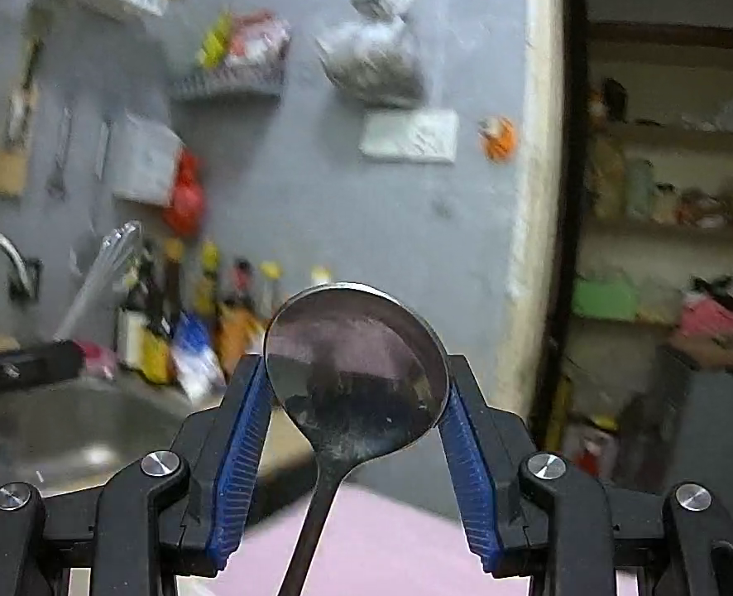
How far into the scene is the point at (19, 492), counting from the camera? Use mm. 68 millimetres
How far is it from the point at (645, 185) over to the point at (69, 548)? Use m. 2.132 metres
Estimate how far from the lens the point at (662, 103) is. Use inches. 69.4 inches
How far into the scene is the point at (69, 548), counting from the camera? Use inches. 2.6 inches
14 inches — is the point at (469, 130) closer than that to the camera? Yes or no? no
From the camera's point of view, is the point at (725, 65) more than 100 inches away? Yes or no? no
